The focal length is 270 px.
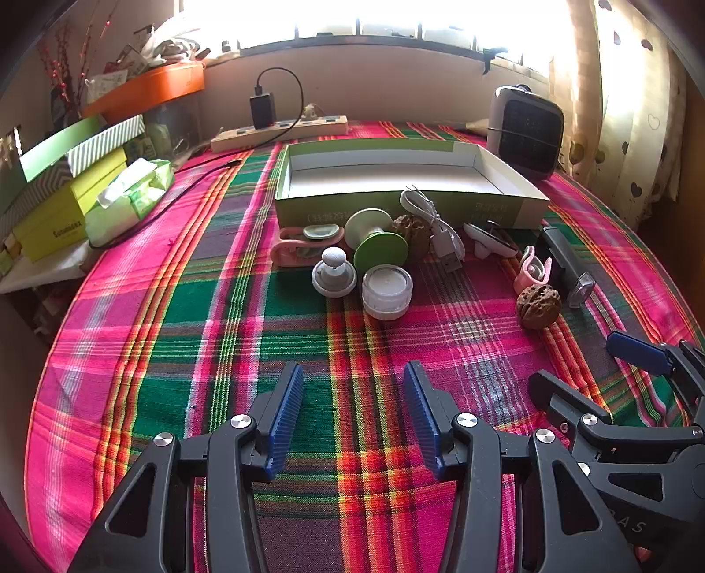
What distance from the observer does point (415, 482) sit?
3.60 inches

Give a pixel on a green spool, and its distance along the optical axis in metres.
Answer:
(379, 249), 0.152 metres

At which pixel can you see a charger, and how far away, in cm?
[262,110], 37.6 cm

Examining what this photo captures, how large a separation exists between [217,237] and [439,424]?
0.704 feet

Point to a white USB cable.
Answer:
[436,225]

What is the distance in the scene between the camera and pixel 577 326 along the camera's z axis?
13.9 centimetres

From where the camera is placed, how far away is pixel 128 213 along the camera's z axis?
0.699ft

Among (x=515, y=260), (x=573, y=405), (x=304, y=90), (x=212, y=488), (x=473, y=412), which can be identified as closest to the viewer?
(x=212, y=488)

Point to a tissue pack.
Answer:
[132, 199]

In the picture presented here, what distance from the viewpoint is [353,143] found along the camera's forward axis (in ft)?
0.890

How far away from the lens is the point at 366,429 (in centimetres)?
10.9

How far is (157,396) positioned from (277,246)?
11.7 cm

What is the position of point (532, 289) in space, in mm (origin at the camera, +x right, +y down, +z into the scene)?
(107, -6, 136)

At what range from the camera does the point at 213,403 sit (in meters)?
0.114

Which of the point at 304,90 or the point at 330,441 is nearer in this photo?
the point at 330,441

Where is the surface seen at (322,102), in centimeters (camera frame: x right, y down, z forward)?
(-6.7, -44.2, 49.2)

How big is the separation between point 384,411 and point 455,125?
2.130 ft

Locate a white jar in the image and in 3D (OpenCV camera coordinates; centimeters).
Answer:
[388, 289], at (1.9, -0.5, 14.1)

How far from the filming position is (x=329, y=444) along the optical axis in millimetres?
104

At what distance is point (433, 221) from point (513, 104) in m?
0.279

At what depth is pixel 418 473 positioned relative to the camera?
0.309 feet

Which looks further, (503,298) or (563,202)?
(563,202)

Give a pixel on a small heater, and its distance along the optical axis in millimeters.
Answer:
(527, 130), 260 millimeters
